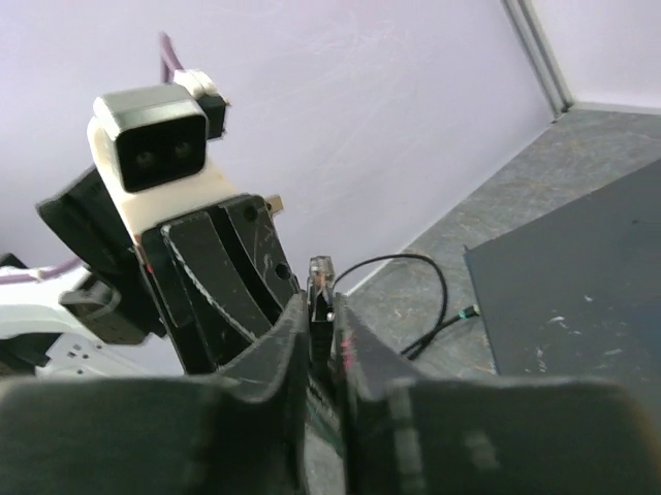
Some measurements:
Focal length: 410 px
In terms of depth, which comes first from the camera: point (76, 205) or point (276, 170)?
point (76, 205)
Could you check which is nearer to the camera, point (256, 419) or point (537, 77)?
point (256, 419)
I'm checking: point (285, 447) further than 12cm from the camera? Reply YES or NO.
NO.
How far off is point (533, 448) from whoever took this picture in cm?
3.1
From the camera, how far is point (372, 127) in cm?
73.6
Tell me how far it is between point (276, 170) and point (537, 77). (in cm)
52.3
